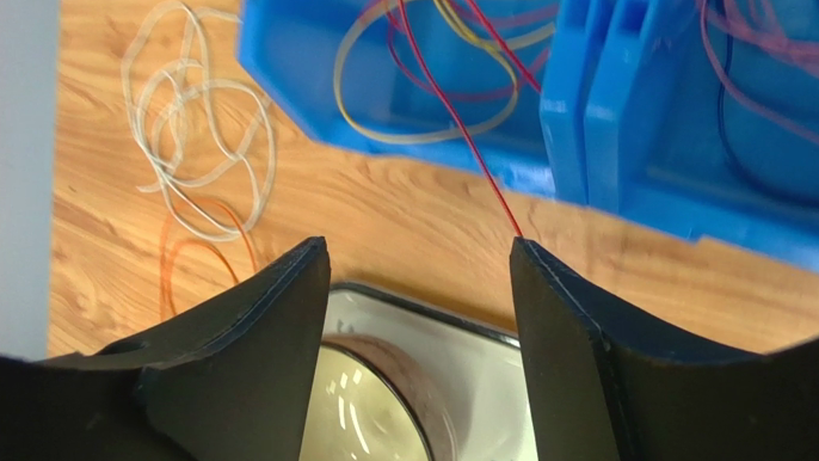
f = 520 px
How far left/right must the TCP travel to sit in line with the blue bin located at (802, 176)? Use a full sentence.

Centering the tool tip on the blue bin located at (802, 176) calls for a sideways translation of 16.3 cm to the right.

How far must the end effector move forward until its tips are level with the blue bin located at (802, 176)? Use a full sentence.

The blue bin located at (802, 176) lies ahead of the gripper tips, along the gripper axis, by 6.0 cm.

